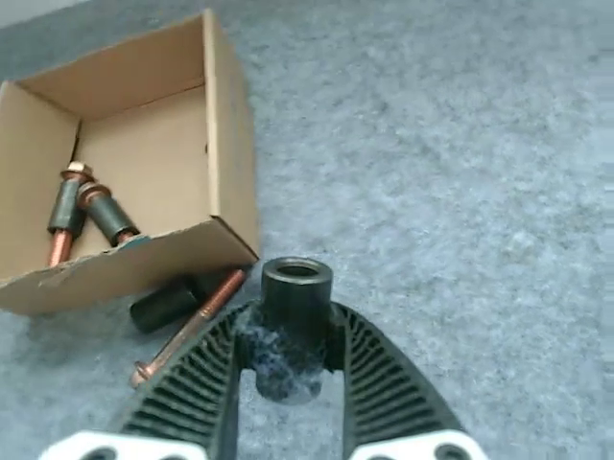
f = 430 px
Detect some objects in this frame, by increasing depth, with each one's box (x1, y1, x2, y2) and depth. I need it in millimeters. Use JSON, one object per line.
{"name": "copper bolt", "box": [130, 269, 247, 388], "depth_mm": 206}
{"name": "copper bolt", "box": [116, 230, 137, 244], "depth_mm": 251}
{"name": "copper bolt", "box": [48, 162, 95, 267], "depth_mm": 267}
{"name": "cardboard box", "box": [0, 11, 258, 314], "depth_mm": 311}

